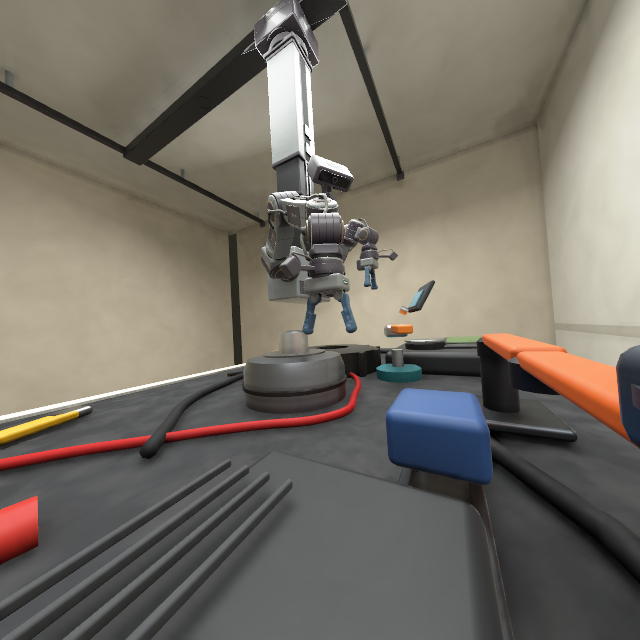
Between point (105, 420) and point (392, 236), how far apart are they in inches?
103.02

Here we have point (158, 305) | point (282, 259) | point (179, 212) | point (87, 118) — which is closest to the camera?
point (282, 259)

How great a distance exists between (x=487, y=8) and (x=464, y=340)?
1.794 metres

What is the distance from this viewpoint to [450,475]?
0.412 ft

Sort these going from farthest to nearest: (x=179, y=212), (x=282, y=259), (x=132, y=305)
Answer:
(x=179, y=212) > (x=132, y=305) > (x=282, y=259)

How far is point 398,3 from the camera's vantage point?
3.772 feet

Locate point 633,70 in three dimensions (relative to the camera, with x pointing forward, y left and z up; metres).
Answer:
(0.948, -1.278, 1.017)

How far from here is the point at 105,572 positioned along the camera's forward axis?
0.071 metres

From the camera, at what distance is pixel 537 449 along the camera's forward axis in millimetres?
222

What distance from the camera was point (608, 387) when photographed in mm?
69

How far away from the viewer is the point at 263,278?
3.382 m

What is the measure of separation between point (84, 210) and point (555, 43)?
12.336ft

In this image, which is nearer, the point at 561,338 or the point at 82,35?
the point at 82,35

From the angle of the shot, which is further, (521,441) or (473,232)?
(473,232)

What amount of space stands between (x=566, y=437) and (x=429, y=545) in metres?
0.240

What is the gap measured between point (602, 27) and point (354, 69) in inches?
46.57

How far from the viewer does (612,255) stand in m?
1.145

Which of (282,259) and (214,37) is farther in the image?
(214,37)

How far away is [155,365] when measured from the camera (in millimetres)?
2657

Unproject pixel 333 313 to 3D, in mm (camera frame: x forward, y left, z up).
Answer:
(2833, -164, 79)

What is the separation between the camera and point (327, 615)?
6.4 centimetres

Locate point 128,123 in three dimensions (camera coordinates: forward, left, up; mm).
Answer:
(1709, 1407, 1443)

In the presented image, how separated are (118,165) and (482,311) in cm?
356.2
